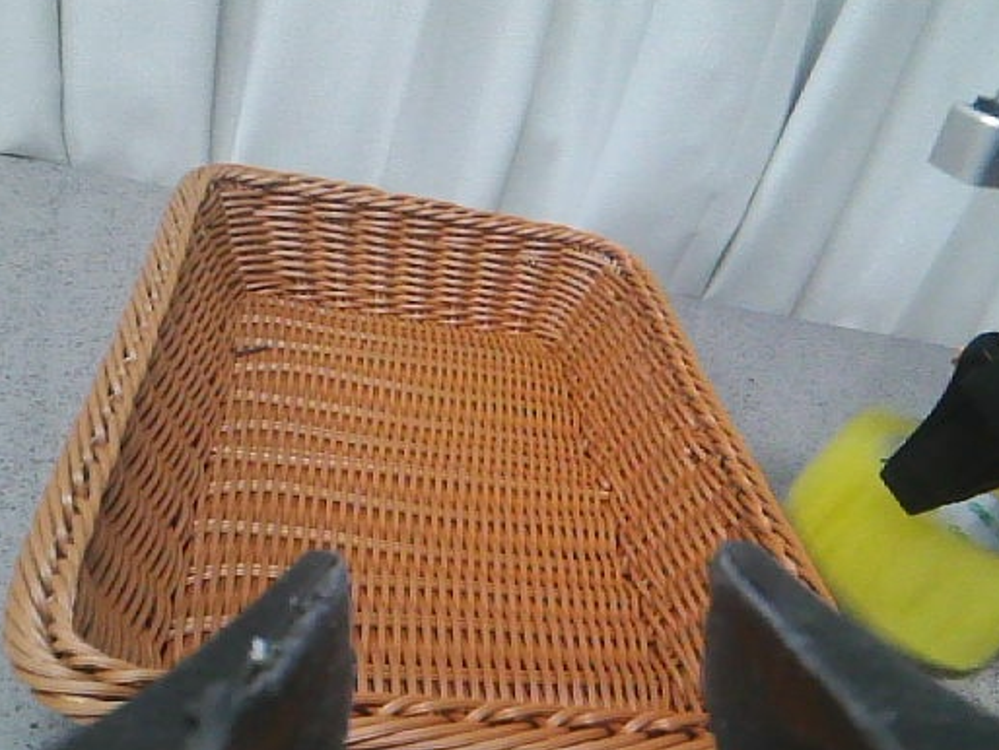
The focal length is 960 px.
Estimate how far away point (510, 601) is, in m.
0.352
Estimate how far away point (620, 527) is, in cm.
40.5
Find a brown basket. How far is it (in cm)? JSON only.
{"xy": [455, 397], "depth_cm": 45.7}
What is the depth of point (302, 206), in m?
0.477
